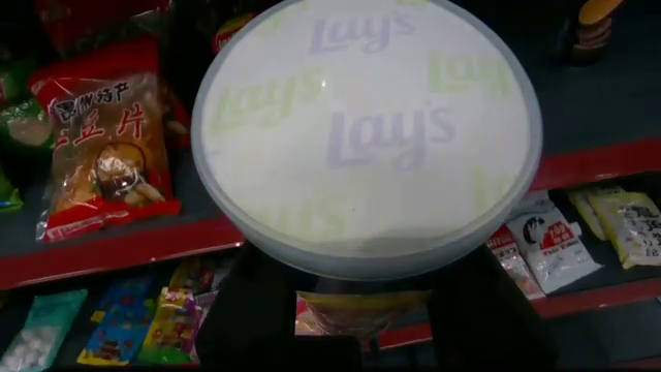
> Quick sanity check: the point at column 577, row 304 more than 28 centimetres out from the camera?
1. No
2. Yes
2. Yes
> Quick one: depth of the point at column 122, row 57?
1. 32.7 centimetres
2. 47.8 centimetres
2. 47.8 centimetres
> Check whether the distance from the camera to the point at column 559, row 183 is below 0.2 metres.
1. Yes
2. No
2. No
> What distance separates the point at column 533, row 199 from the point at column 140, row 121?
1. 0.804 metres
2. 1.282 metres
1. 0.804 metres
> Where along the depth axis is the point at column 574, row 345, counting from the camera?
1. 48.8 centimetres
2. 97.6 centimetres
2. 97.6 centimetres
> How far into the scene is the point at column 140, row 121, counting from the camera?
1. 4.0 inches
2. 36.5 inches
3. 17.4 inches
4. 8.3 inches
3. 17.4 inches
